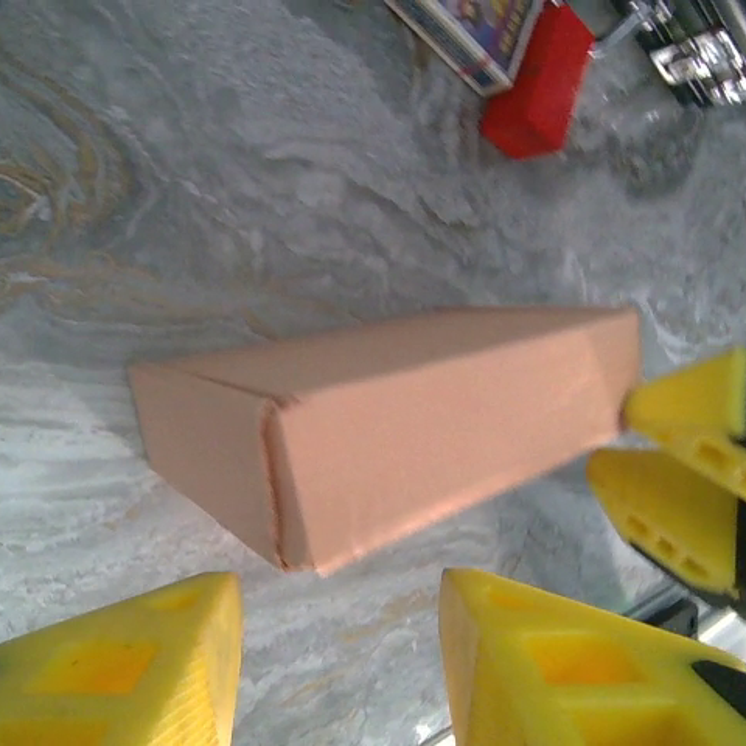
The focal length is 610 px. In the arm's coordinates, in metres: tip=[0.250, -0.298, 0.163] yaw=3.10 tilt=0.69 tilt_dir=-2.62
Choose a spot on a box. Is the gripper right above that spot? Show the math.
Box: pixel (400, 428)
Where the gripper would land: (97, 441)
Offset right in the image: about 0.047 m
Offset up in the image: about 0.016 m
Image right, in the arm's axes = (cos(yaw), sin(yaw)) = (cos(3.10), sin(3.10)) = (-0.999, 0.042)
Image up, in the arm's axes = (-sin(yaw), cos(yaw)) = (-0.042, -0.999)
Move = offset right * image right + offset up * image up = 0.047 * (-0.999, 0.042) + 0.016 * (-0.042, -0.999) = (-0.048, -0.014) m
New position = tip + move = (0.250, -0.298) + (-0.048, -0.014) = (0.202, -0.312) m
Distance to move = sqrt((-0.048)^2 + (-0.014)^2) = 0.050 m
Lined up (within 0.02 m)? 0.050 >= 0.02, so no
